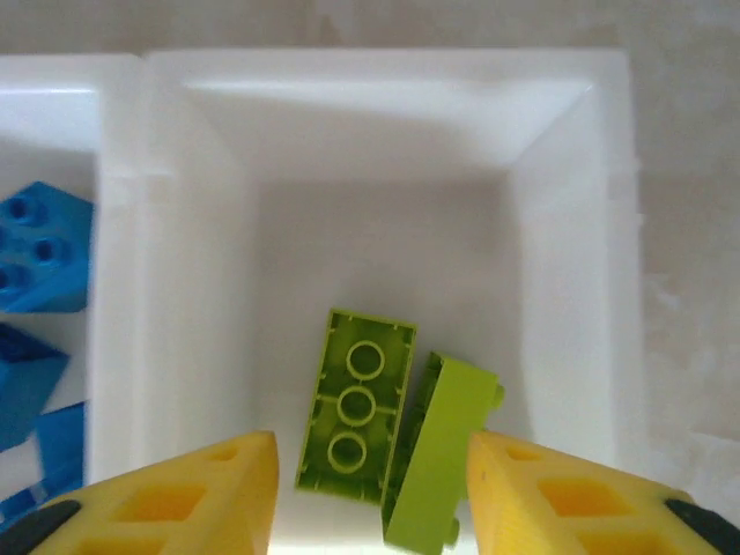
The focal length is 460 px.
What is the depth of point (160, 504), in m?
0.071
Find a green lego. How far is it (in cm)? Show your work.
Location: (368, 349)
Edges: (339, 495), (374, 317)
Size in pixels = √((374 − 339)² + (495 − 317)²) = 181 px
Actual size ≈ 6.3 cm
Depth = focal length × actual size / size in pixels = 460 × 6.3 / 181 = 16.0 cm
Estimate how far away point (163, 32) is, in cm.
19.4
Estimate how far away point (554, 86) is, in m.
0.112
